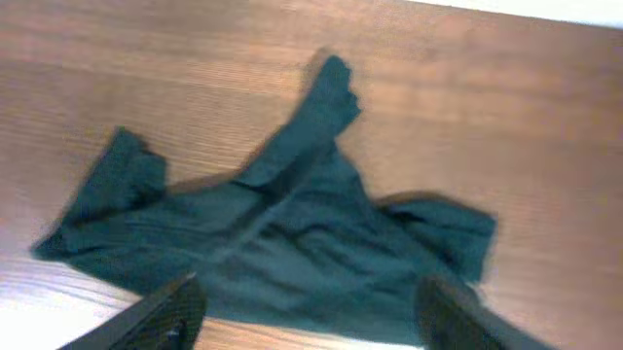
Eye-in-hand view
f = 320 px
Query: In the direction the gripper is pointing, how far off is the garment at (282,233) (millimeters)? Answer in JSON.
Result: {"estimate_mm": 215}
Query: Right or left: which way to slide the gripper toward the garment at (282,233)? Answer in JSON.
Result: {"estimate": "left"}
